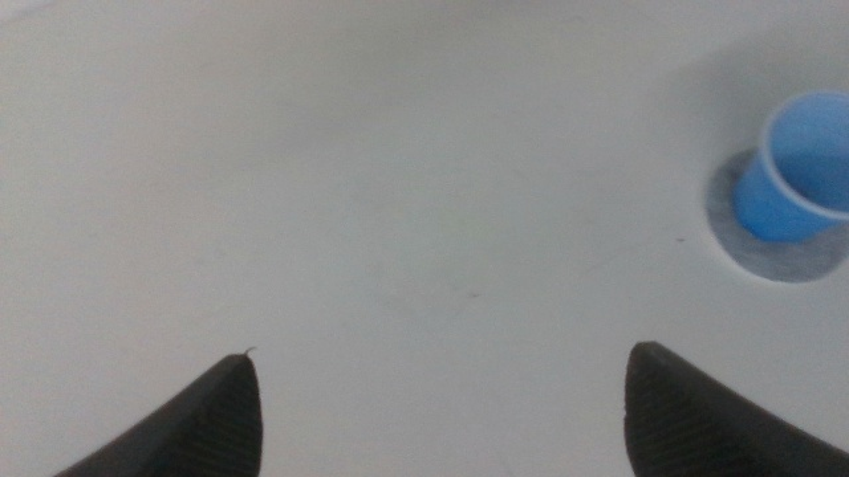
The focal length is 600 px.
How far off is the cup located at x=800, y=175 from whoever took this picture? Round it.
about 14 inches

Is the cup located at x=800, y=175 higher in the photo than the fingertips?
yes

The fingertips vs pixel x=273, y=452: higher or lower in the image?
higher

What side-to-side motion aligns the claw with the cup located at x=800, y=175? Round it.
right 9 inches

